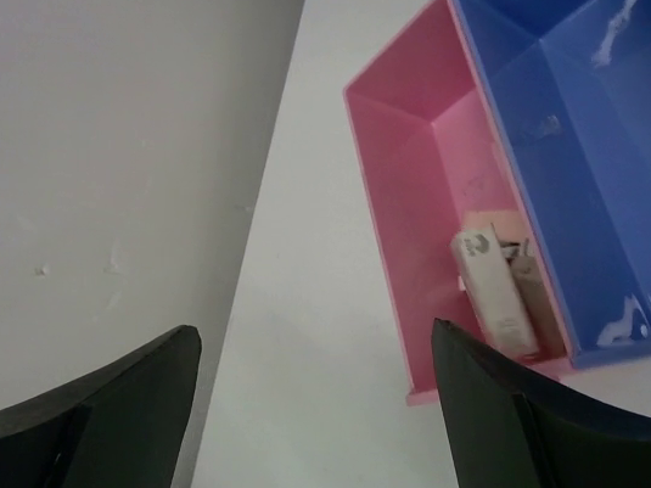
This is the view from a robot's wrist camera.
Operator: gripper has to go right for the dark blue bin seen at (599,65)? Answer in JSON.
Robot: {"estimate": true}
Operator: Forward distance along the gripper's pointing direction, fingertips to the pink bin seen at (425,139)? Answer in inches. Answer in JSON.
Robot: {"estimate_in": 6.2}
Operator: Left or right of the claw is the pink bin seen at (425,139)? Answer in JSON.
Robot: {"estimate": "right"}
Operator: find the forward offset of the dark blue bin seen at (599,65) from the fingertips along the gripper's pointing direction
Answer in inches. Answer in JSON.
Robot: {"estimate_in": 5.1}
